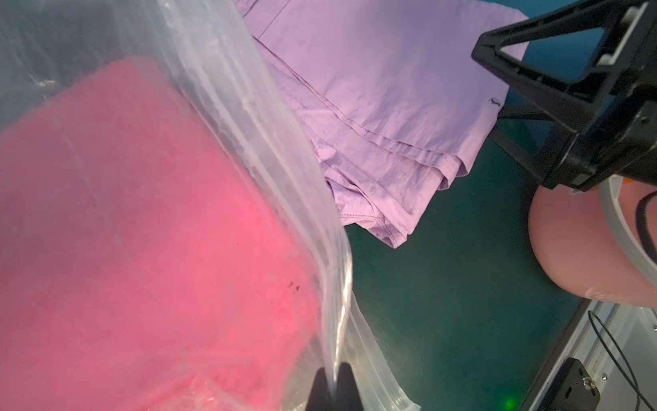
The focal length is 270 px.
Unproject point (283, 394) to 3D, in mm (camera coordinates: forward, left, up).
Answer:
(213, 35, -140)

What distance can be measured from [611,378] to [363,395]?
0.402m

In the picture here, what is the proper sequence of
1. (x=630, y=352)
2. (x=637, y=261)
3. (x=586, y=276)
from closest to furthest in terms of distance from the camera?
(x=637, y=261)
(x=586, y=276)
(x=630, y=352)

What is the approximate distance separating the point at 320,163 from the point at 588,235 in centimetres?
29.3

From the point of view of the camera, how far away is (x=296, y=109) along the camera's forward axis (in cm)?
24.7

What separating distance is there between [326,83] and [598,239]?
31.3 cm

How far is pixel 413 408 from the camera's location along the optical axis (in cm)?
27.7

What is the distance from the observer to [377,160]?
262 millimetres

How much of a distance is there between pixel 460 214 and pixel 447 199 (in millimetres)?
26

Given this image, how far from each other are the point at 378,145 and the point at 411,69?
3.71 inches

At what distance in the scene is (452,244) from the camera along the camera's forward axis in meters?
0.314

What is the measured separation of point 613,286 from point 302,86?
38.5cm

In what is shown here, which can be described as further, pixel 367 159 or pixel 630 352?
pixel 630 352

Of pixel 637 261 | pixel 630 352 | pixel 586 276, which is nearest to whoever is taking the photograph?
pixel 637 261

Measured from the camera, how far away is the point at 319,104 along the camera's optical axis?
0.841 ft

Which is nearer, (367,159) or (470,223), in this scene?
(367,159)

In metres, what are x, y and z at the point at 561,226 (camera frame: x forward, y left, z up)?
(0.308, -0.272, -0.023)

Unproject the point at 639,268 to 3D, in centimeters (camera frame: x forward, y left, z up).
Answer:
(24.2, -28.8, -5.4)

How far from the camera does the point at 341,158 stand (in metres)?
0.252

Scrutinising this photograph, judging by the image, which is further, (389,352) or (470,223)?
(470,223)

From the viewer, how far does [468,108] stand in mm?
275

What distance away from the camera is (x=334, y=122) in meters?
0.258

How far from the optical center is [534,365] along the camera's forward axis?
1.121 feet
